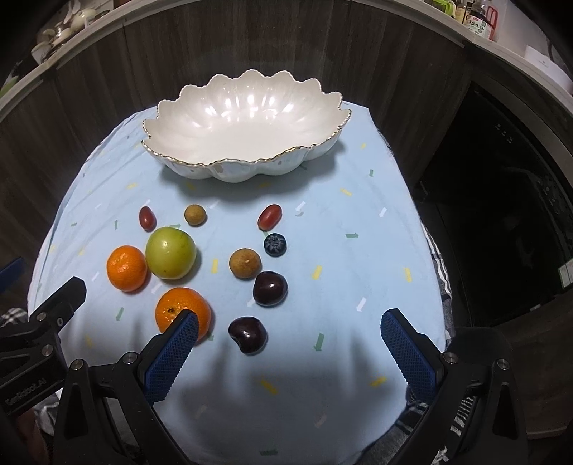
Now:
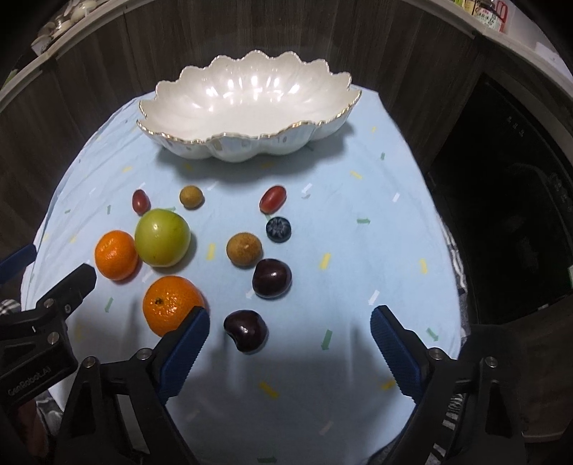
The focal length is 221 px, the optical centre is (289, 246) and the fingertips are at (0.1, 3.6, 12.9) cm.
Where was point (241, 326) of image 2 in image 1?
[243, 330]
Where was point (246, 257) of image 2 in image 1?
[247, 270]
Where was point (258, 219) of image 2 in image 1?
[257, 236]
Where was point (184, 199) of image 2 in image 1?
[189, 217]
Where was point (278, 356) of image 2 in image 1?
[277, 357]
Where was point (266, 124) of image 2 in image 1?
[263, 144]
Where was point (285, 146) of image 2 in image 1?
[280, 168]
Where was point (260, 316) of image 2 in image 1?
[260, 322]
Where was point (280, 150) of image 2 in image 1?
[276, 171]
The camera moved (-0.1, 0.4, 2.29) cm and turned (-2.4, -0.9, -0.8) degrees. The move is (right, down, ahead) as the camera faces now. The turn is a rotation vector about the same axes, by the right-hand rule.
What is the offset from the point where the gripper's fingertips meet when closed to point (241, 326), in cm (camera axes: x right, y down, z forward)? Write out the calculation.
Same point in image 1: (243, 330)
Lens distortion: small
Corrected for the turn = (243, 330) rotated by (2.4, 0.9, 0.8) degrees = (246, 319)
Disparity in y = 319 - 326 = -7 px, too small to triangulate
Estimated depth ~ 13.7 cm
Right of the camera ~ -3.2 cm
Down from the camera ~ 5.3 cm
From the fingertips = (right, down, depth) - fingertips = (-3.2, 5.3, 13.7) - (0.1, 3.6, 12.9) = (-3.3, 1.7, 0.8) cm
Is that point where the fingertips would close? no
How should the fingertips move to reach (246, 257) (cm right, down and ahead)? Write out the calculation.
Same point in image 1: (247, 270)
Lens distortion: small
Corrected for the turn = (247, 270) rotated by (2.4, 0.9, 0.8) degrees = (250, 260)
Disparity in x = 250 - 246 = 4 px, too small to triangulate
Estimated depth ~ 16.5 cm
Right of the camera = (x - centre x) * depth / focal length = (246 - 289) * 16.5 / 221 = -3.2 cm
Down from the camera = (y - centre y) * depth / focal length = (257 - 246) * 16.5 / 221 = 0.8 cm
From the fingertips = (right, down, depth) - fingertips = (-3.2, 0.8, 16.5) - (0.1, 3.6, 12.9) = (-3.3, -2.8, 3.6) cm
Is that point where the fingertips would close? no
